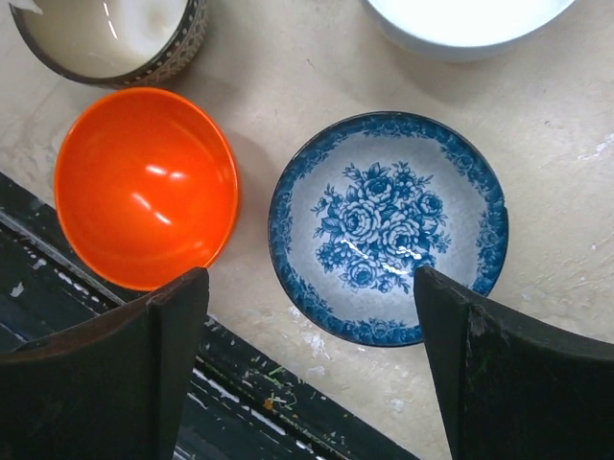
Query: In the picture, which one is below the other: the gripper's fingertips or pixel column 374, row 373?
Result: Pixel column 374, row 373.
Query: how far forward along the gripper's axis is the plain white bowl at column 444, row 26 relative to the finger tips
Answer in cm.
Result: Around 15.3 cm.
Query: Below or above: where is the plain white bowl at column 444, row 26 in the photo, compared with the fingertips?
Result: Above.
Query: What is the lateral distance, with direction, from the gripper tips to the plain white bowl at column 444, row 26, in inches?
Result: Right: 3.1 in.
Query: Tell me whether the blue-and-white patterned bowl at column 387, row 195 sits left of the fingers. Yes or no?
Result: No.
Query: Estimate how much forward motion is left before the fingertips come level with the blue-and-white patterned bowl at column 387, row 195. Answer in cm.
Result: Around 8.1 cm.
